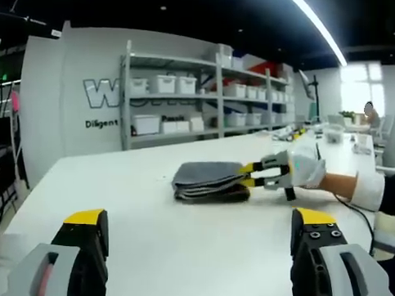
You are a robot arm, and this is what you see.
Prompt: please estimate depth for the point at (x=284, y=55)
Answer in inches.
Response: 160.8in.

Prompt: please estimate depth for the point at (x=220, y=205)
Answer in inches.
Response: 15.1in.

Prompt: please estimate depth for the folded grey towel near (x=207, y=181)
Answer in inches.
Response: 16.3in.

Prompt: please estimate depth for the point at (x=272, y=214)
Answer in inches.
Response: 12.7in.

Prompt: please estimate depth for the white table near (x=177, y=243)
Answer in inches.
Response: 10.2in.

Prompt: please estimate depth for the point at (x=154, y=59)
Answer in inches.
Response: 84.8in.

